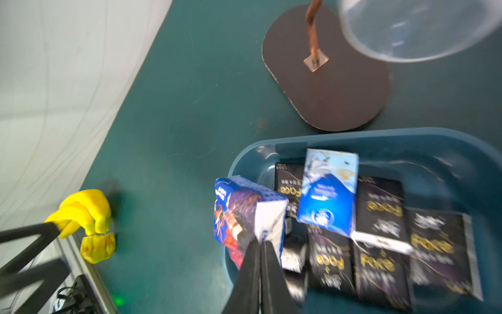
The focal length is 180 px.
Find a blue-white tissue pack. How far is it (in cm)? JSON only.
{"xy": [330, 173], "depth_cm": 18.5}
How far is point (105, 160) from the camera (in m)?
0.440
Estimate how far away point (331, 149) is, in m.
0.209
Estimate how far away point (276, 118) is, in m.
0.280
